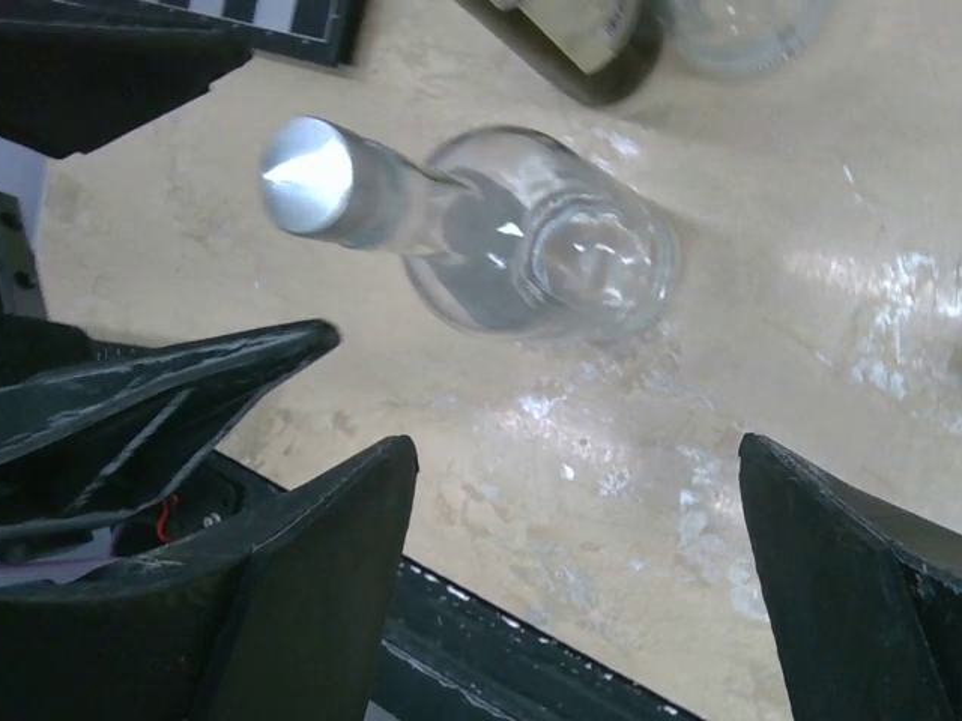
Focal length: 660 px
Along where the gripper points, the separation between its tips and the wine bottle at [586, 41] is ten inches.
